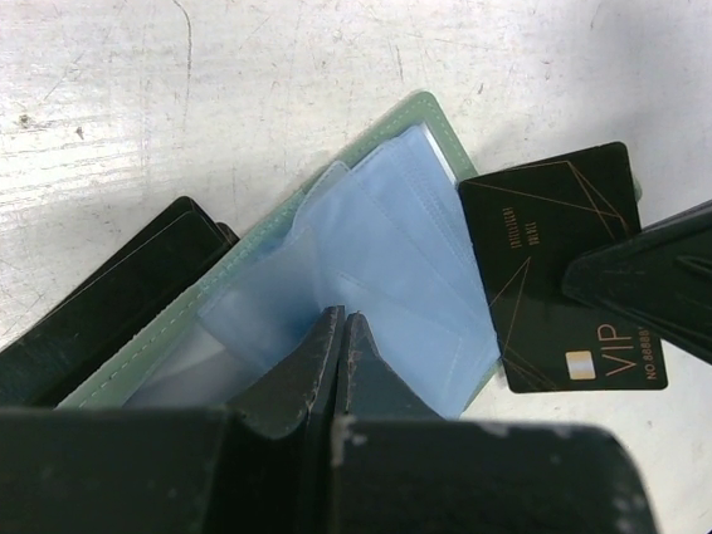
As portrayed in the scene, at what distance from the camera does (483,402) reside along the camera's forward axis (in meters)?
0.20

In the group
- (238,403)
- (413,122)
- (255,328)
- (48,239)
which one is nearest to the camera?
(238,403)

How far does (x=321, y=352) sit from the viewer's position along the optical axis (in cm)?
10.7

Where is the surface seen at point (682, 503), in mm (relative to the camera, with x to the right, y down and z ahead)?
(183, 133, 272)

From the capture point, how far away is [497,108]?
0.19 m

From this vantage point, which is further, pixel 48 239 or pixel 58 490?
pixel 48 239

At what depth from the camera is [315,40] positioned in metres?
0.15

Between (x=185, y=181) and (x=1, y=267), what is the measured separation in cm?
4.8

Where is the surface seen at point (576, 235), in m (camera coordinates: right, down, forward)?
(0.073, -0.010, 0.163)

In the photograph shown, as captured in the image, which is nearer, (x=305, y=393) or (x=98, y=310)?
(x=305, y=393)

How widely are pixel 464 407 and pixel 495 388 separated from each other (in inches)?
0.70

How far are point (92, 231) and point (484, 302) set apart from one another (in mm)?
130

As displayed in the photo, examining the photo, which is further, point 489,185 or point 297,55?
point 489,185

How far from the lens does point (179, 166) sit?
0.13 m

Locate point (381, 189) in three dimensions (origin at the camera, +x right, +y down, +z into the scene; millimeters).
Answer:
(8, -25, 159)

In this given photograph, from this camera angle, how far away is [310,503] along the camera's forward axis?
58mm

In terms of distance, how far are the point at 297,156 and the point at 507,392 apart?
0.415 feet

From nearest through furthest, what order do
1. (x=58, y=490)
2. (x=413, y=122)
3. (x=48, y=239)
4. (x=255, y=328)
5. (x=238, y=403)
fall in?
1. (x=58, y=490)
2. (x=238, y=403)
3. (x=48, y=239)
4. (x=255, y=328)
5. (x=413, y=122)

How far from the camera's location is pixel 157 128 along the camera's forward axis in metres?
0.13

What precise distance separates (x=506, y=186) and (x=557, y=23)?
8.3 cm

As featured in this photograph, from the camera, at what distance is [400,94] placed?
166 millimetres

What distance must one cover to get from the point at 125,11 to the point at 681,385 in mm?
300

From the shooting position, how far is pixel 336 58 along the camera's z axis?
0.15 m
